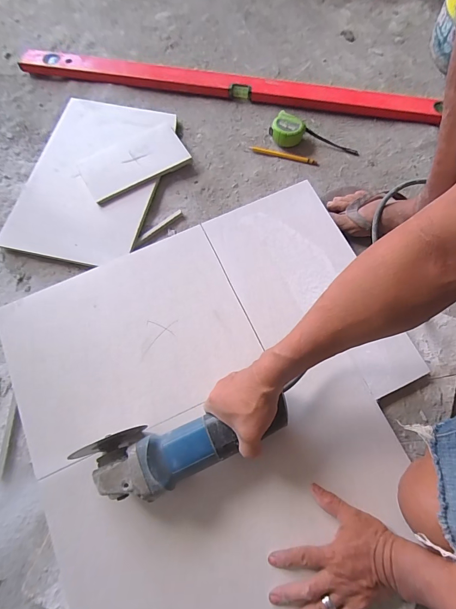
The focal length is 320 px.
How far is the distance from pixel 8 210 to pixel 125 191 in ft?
0.755

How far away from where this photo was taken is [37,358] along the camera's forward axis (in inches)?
20.50

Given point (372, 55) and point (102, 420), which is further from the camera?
point (372, 55)

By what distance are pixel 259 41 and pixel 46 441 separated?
933mm

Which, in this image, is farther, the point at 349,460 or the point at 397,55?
the point at 397,55

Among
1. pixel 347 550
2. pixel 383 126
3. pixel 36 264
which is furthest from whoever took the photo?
pixel 383 126

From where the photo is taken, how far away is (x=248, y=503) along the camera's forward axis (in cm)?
43.4

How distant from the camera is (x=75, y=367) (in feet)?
1.680

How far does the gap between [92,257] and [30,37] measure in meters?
0.617

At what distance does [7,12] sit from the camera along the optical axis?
86.3 centimetres

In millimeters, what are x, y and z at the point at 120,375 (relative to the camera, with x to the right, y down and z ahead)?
(-164, 112, 503)

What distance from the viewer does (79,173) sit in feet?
2.183

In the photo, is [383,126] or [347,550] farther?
[383,126]

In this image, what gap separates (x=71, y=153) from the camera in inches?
26.77

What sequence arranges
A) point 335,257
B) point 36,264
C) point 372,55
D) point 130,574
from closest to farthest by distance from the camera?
point 130,574 → point 335,257 → point 36,264 → point 372,55

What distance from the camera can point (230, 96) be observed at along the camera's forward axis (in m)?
0.722

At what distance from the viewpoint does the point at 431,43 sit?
74.9 cm

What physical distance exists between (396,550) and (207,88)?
86.8 centimetres

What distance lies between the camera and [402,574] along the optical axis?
0.334 m

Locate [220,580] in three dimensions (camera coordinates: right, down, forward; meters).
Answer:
(-0.009, 0.359, 0.397)

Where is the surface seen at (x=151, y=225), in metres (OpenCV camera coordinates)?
(-0.143, -0.148, 0.637)

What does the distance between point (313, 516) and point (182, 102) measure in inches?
32.20
